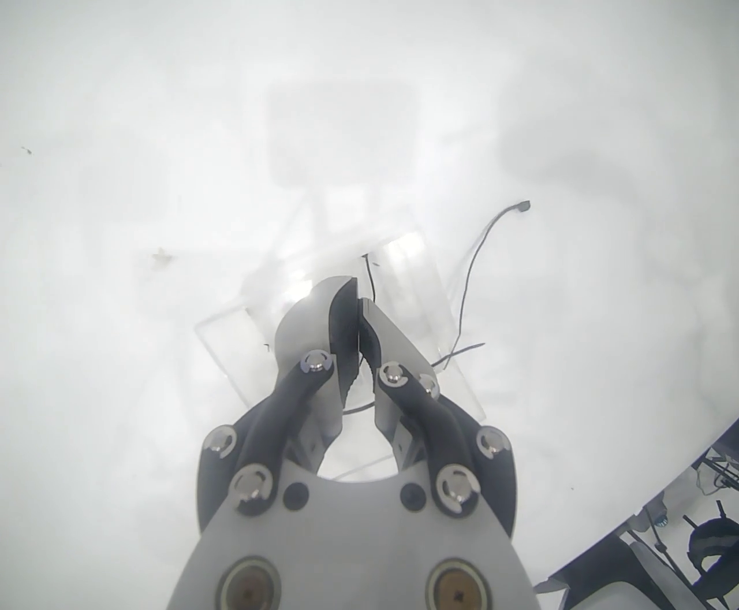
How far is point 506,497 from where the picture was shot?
63 mm

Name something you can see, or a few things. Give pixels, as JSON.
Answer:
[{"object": "clear plastic plate", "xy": [410, 262]}, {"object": "thin black zip tie", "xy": [524, 204]}]

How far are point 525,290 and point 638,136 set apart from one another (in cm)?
10.3

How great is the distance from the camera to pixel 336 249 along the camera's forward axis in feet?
0.467

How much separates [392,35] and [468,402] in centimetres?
19.9

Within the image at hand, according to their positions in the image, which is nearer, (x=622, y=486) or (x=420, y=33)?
(x=420, y=33)

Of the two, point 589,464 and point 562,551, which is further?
point 562,551

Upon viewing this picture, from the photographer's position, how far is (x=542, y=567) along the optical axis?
232mm

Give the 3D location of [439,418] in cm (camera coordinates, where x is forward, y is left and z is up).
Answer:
(7.1, -2.1, -2.9)

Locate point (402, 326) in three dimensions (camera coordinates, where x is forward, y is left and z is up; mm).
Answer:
(156, -25, -12)

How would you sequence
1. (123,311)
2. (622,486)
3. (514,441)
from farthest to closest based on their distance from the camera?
(622,486), (514,441), (123,311)

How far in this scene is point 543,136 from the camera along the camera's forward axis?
0.438 feet

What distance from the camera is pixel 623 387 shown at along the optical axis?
0.595 ft

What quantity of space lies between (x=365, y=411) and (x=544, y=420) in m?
0.124

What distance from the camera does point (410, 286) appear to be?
150 millimetres

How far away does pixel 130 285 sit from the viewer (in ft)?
0.457

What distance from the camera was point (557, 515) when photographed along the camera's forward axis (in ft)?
0.698

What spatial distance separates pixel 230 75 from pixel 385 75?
0.228 ft
